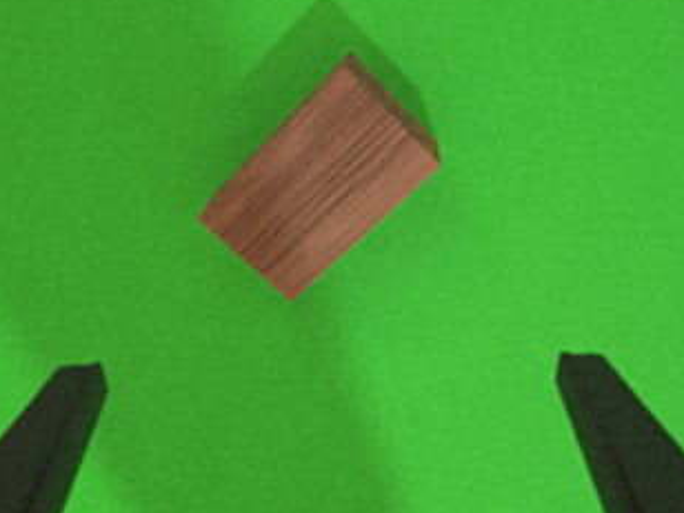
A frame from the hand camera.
Prompt: how far from the block @ (323, 178) are the gripper tips right now
Response: Estimated at 11.4 centimeters.

Prompt: For point (278, 332), what's the left/right correction for the gripper?
Response: Approximately 2.0 centimeters to the left.

Prompt: How far in front of the end effector tip, along its axis, is point (278, 332)?
Response: 12.9 centimeters.

